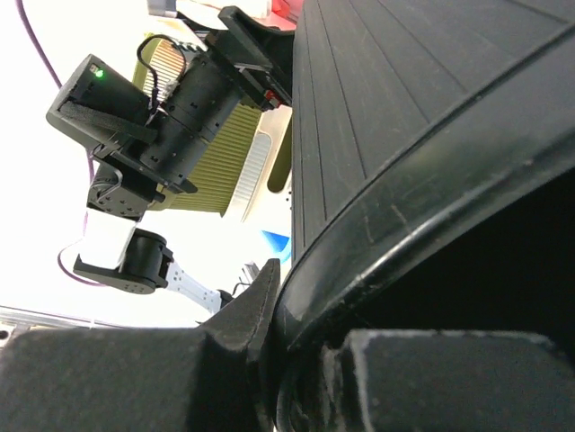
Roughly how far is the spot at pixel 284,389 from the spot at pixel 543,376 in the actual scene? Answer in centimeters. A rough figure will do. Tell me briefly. My estimate is 5 cm.
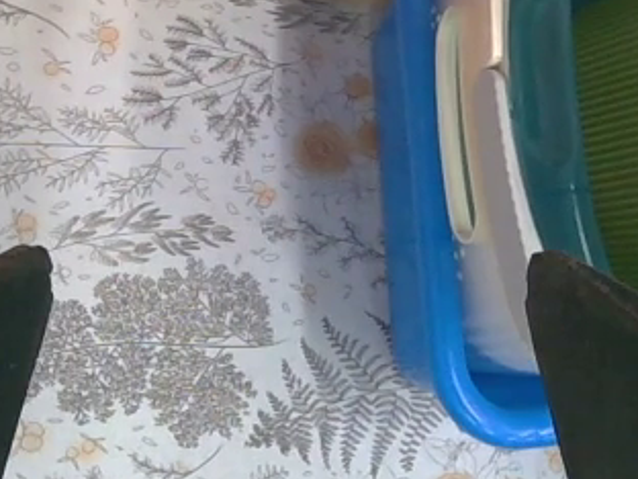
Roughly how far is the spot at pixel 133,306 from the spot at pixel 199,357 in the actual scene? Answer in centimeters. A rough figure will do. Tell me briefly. My estimate is 5 cm.
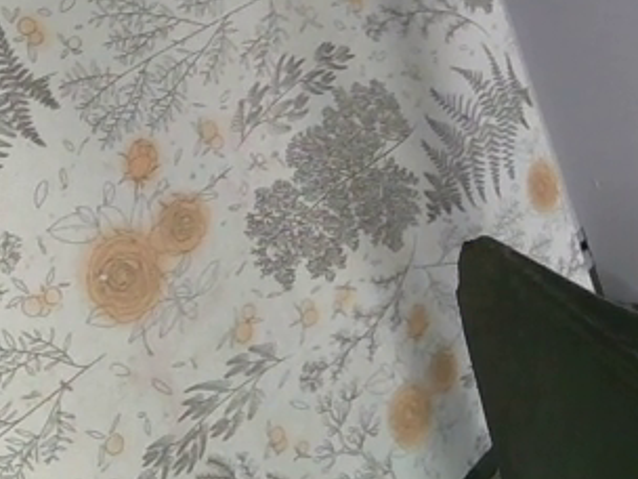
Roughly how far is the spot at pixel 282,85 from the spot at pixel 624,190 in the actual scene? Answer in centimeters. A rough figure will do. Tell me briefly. My estimate is 37 cm.
